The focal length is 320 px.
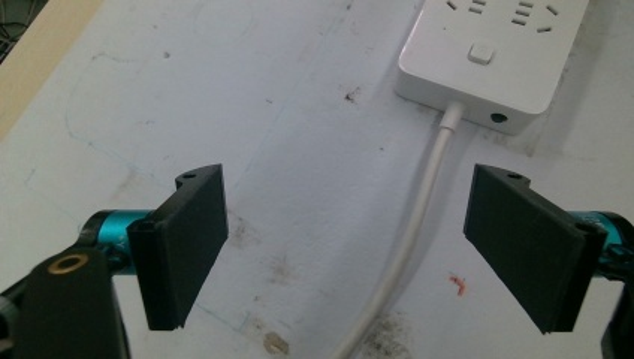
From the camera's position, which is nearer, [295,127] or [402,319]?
[402,319]

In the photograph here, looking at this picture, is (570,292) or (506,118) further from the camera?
(506,118)

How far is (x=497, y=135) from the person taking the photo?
20.1cm

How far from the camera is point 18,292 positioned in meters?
0.064

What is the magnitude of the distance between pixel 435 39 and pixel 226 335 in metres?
0.217

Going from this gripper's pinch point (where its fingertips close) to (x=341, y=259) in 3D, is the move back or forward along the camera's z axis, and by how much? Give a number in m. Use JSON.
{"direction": "forward", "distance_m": 0.083}

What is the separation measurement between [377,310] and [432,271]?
1.53 inches

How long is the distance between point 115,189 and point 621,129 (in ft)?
1.085

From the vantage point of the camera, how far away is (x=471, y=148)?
0.660ft

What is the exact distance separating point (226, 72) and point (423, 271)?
7.73 inches

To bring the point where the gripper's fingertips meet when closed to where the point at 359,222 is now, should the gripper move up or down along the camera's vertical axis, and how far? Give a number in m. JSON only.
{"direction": "down", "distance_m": 0.020}

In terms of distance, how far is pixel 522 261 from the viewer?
7.9cm

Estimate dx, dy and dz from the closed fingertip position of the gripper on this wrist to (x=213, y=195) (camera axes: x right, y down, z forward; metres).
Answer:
(-0.042, -0.002, -0.014)

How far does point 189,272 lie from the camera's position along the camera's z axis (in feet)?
0.265

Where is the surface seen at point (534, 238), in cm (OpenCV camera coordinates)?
(5.1, 1.4, 7.5)

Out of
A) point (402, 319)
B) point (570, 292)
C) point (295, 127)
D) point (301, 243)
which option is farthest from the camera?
point (295, 127)

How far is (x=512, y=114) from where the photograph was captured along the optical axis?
17.9cm

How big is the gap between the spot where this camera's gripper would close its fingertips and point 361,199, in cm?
9.3

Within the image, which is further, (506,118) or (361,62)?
(361,62)

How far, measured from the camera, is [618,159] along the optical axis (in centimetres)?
18.6

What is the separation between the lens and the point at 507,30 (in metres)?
0.187

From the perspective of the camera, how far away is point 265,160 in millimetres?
221

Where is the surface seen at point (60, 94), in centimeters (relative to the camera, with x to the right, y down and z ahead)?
(-21.2, -7.0, 26.7)

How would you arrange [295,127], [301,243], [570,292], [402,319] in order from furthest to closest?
[295,127], [301,243], [402,319], [570,292]

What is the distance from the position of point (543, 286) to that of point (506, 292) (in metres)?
0.125

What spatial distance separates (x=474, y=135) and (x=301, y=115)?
114mm

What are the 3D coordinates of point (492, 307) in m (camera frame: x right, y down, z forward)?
(0.097, 0.071, 0.176)
